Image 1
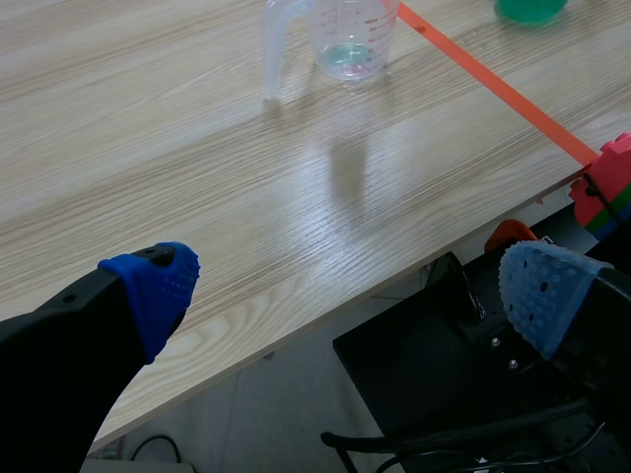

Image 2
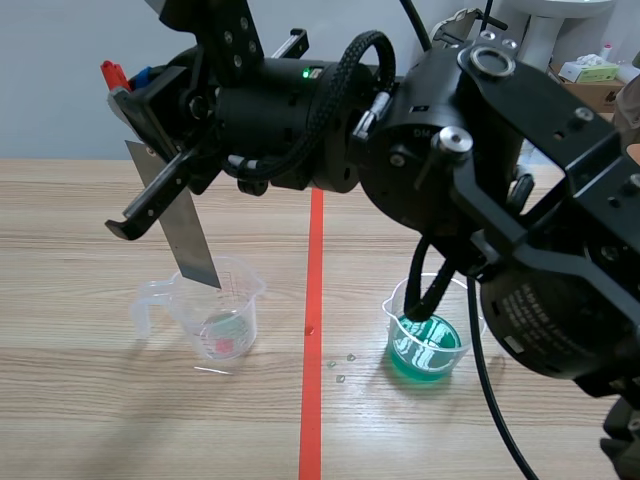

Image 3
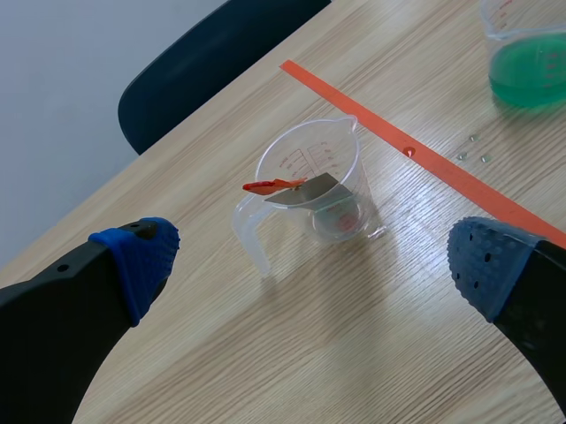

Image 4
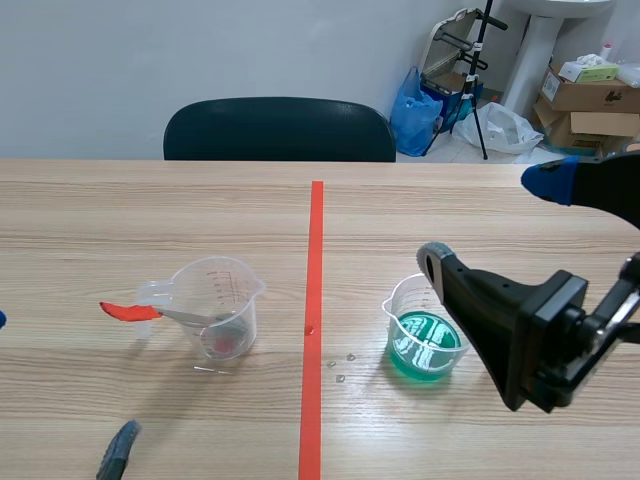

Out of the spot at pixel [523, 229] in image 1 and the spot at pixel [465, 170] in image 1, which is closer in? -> The spot at pixel [465, 170] in image 1 sits closer.
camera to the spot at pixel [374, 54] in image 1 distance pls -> The depth is 36.1 cm.
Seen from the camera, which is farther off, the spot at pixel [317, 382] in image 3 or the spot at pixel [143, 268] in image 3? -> The spot at pixel [317, 382] in image 3 is further away.
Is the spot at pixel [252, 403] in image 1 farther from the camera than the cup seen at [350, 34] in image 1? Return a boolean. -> true
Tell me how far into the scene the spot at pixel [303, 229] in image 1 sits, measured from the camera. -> About 29.9 cm.
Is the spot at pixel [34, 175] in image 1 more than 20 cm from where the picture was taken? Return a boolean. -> true
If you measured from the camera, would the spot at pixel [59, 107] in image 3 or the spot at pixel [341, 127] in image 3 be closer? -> Going with the spot at pixel [341, 127] in image 3.
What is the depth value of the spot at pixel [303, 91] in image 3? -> 49.1 cm or so.
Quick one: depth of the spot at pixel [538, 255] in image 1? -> The camera is 9.7 cm from the spot at pixel [538, 255] in image 1.
